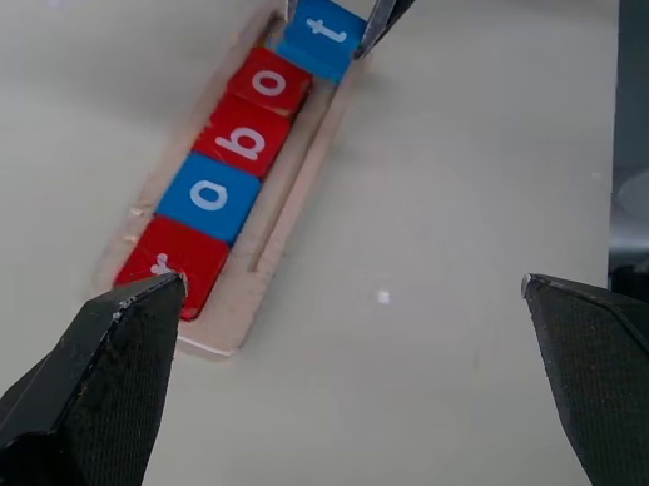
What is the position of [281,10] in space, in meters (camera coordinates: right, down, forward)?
(-0.020, -0.110, 0.235)

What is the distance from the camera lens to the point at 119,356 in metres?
0.070

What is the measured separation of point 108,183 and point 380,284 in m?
0.110

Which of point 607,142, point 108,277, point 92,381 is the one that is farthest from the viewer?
point 607,142

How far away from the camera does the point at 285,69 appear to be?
22.0 cm

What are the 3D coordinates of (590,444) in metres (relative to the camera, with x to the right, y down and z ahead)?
(0.043, 0.032, 0.079)

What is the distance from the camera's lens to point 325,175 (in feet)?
0.680

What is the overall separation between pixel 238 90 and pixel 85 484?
17.8 centimetres

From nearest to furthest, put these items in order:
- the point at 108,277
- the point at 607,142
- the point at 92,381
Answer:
1. the point at 92,381
2. the point at 108,277
3. the point at 607,142

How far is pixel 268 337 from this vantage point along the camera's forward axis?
0.575 feet

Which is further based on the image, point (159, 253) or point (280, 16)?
point (280, 16)

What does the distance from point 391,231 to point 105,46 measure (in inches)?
5.61

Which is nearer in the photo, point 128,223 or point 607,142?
point 128,223

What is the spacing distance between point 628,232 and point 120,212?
1.260ft

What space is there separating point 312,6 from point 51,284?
0.148 m

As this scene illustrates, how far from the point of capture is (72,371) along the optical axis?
0.203 feet

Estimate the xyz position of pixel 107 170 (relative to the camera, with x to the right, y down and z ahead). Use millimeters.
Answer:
(-82, -27, 185)

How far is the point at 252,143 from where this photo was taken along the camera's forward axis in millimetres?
201

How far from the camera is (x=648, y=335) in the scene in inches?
2.65

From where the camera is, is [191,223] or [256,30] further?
[256,30]

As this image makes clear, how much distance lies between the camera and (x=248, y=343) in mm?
173

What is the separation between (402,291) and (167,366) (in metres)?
0.120

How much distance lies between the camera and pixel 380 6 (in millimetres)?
201
